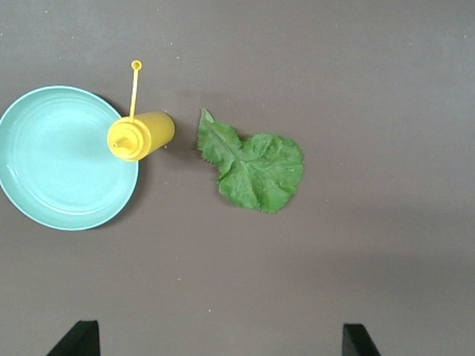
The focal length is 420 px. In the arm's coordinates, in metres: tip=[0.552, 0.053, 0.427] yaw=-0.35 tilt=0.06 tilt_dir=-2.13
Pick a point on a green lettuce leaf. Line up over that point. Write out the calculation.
Green lettuce leaf: at (262, 167)
Going straight down, the gripper lands at: (244, 173)
Error right in the image ≈ 0.025 m
Error up in the image ≈ 0.008 m
Image right, in the arm's axes = (cos(yaw), sin(yaw)) = (cos(-0.35), sin(-0.35)) = (0.939, -0.343)
Image up, in the arm's axes = (-sin(yaw), cos(yaw)) = (0.343, 0.939)
Move = error right × image right + error up × image up = 0.025 × (0.939, -0.343) + 0.008 × (0.343, 0.939) = (0.026, -0.001) m
Goal = tip + move = (0.552, 0.053) + (0.026, -0.001) = (0.578, 0.052) m
Distance to move = √(0.026² + (-0.001)²) = 0.026 m
Already lined up (within 0.02 m)? 0.026 ≥ 0.02, so no
